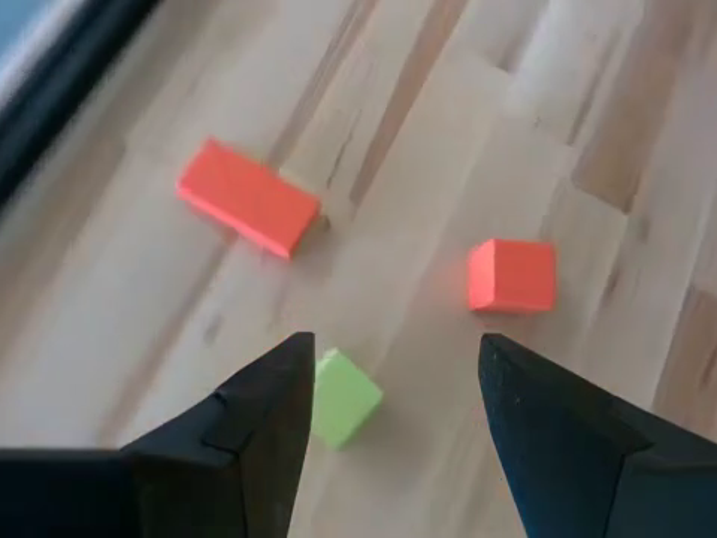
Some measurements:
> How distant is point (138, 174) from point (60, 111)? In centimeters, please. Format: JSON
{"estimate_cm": 4.5}
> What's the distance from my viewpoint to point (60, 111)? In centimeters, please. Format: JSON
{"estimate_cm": 22.7}
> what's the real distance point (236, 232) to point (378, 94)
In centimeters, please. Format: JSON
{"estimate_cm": 10.6}
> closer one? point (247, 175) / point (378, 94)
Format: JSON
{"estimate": "point (247, 175)"}
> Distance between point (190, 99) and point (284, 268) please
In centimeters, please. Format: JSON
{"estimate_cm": 9.9}
